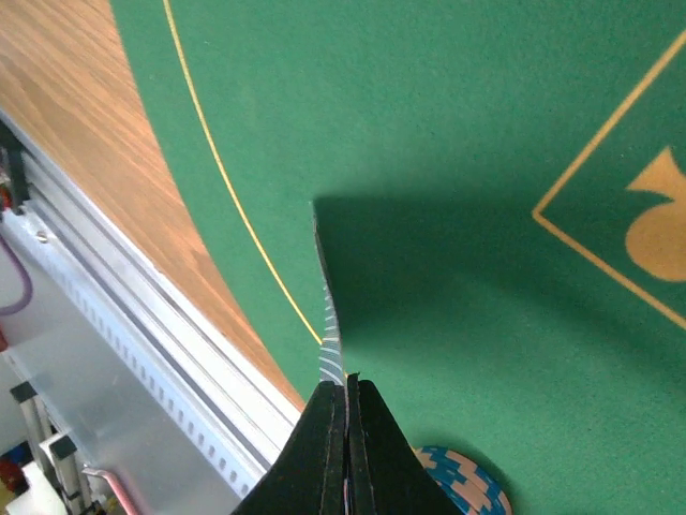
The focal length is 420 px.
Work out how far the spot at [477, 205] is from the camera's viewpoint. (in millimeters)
104 millimeters
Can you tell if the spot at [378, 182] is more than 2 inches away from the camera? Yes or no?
yes
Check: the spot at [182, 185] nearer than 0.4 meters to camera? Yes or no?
yes
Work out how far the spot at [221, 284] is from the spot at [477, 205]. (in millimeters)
131 millimeters
